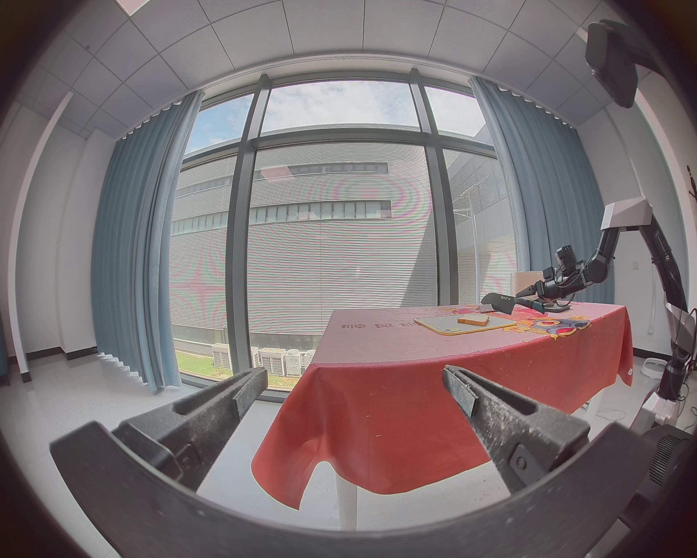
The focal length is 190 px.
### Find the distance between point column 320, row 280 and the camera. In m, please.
1.21 m

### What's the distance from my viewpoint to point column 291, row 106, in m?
1.22 m

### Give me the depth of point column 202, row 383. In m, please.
1.13 m

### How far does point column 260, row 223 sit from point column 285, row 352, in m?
0.90 m

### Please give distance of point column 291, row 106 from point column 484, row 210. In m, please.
1.75 m

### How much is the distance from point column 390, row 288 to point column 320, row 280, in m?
0.46 m

